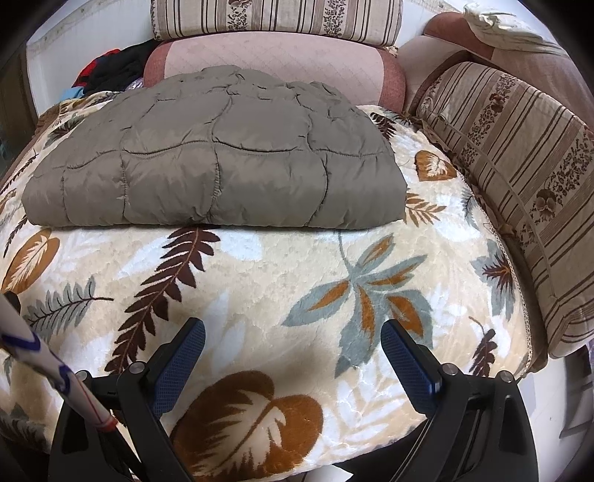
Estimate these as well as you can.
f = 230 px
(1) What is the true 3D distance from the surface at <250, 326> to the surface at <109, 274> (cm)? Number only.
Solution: 16
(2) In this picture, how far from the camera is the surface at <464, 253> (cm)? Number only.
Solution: 26
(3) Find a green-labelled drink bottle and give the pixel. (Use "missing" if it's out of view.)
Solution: missing
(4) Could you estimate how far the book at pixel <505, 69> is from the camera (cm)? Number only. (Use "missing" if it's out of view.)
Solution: missing
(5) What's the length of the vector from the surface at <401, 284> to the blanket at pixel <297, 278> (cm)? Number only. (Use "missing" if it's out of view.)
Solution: 11
